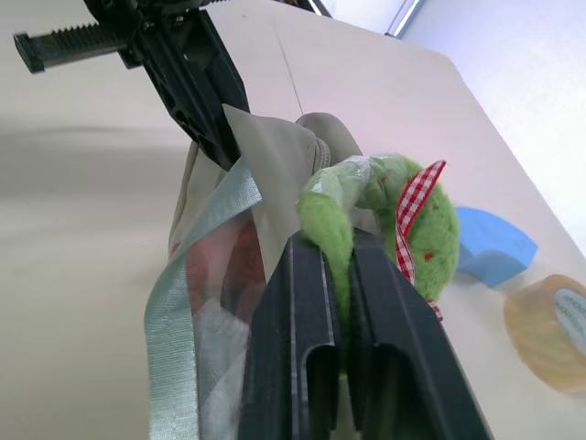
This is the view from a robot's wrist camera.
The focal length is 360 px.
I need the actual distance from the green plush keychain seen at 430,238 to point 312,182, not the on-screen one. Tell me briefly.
The straight-line distance between the green plush keychain seen at 430,238 and point 312,182 is 4.5 cm.
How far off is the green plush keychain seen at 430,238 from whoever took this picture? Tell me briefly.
The distance between the lens and the green plush keychain seen at 430,238 is 11.0 cm.
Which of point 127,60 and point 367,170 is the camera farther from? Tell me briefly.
Of the two, point 127,60 and point 367,170, the farther is point 127,60.
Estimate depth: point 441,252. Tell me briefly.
The distance from the camera to point 441,252 is 11.0 cm.
